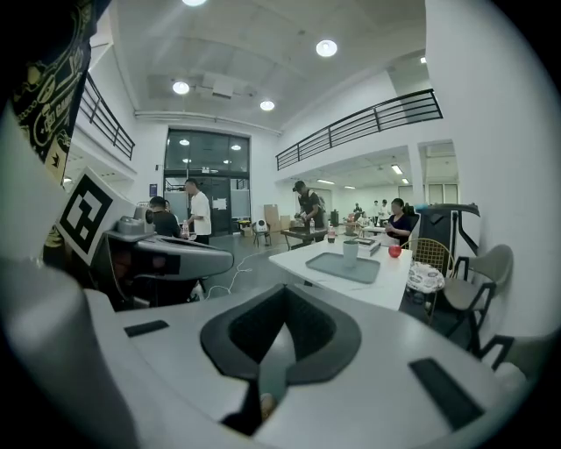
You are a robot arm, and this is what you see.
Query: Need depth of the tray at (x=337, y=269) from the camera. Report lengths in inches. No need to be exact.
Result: 23 inches
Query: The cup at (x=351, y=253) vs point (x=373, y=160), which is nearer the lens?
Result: the cup at (x=351, y=253)
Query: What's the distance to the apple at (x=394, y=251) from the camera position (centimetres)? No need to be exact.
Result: 62 centimetres
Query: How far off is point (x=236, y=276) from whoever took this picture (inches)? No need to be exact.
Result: 77 inches
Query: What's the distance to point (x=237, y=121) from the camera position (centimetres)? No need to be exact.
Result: 462 centimetres
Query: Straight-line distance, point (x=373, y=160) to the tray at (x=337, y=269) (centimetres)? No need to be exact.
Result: 401 centimetres
